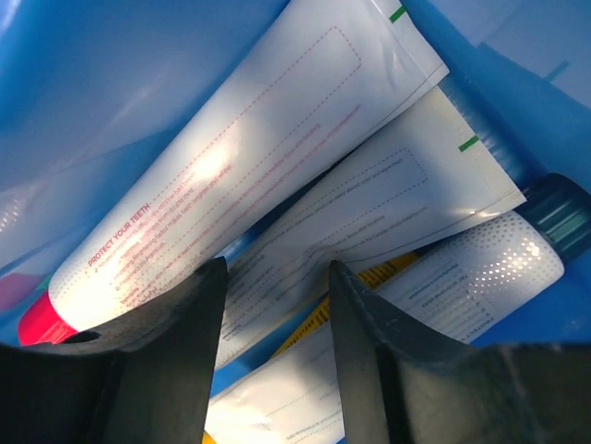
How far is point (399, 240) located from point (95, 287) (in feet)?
0.342

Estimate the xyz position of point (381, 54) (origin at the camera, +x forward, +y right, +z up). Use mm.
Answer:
(110, 25, 48)

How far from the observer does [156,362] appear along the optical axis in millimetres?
73

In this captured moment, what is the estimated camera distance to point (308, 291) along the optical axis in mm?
145

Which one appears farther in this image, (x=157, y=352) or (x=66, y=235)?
(x=66, y=235)

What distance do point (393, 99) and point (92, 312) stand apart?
120 mm

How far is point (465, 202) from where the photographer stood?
5.01 inches

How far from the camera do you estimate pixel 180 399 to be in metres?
0.088

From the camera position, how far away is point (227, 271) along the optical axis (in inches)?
5.76

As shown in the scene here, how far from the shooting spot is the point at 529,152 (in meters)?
0.127

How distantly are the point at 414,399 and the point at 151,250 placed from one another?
9.8 cm

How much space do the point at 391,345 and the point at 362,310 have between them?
24 millimetres

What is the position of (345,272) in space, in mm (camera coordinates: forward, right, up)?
(127, 16, -16)

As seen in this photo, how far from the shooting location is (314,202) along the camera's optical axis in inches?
5.23

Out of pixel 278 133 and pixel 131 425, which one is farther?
pixel 278 133

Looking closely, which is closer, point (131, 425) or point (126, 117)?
point (131, 425)

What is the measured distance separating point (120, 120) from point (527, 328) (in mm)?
137

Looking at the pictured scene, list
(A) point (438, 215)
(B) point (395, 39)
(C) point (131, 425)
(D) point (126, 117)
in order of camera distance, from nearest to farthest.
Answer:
(C) point (131, 425) < (D) point (126, 117) < (B) point (395, 39) < (A) point (438, 215)

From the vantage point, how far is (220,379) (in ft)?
0.592

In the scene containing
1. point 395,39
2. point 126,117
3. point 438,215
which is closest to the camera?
point 126,117

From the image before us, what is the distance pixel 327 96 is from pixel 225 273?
72mm

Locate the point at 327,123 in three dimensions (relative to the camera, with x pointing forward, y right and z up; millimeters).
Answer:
(116, 10, 30)

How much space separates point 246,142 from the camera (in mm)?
117
